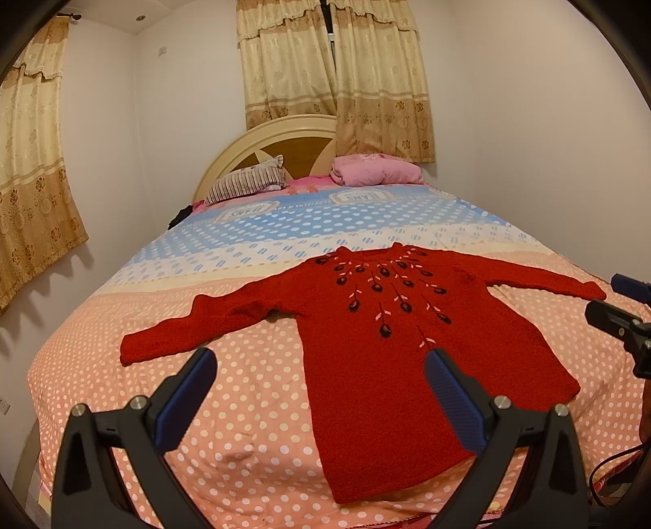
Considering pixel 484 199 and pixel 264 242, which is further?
pixel 484 199

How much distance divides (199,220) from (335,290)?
1085 mm

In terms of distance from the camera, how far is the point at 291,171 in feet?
6.160

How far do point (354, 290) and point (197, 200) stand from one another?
2004 millimetres

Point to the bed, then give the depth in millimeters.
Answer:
[252,391], 298 millimeters

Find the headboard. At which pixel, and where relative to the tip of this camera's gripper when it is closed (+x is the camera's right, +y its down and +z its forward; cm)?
(269,143), offset (-38.8, -111.5, 162.8)

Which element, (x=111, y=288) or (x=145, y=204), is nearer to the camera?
(x=111, y=288)

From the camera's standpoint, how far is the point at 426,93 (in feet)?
5.000

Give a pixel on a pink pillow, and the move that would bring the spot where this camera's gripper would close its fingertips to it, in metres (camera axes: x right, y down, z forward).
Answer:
[374, 171], offset (0.358, -0.703, 1.302)

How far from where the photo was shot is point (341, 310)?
414mm

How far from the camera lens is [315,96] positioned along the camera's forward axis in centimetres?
162.1

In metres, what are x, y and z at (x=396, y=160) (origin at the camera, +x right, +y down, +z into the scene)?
(0.529, -0.792, 1.493)

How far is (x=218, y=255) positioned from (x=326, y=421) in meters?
0.611

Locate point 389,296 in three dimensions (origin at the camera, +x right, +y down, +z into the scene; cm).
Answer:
(12.9, 3.2, 43.4)

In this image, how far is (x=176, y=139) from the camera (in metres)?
1.727

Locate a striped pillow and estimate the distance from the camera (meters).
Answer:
(248,183), 1.651 meters

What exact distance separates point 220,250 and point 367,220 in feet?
1.672

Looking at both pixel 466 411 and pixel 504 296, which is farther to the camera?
pixel 504 296

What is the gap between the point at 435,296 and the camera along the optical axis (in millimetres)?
408

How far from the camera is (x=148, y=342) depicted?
1.251ft

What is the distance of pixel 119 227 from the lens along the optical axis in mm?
1534

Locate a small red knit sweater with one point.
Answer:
(379, 366)
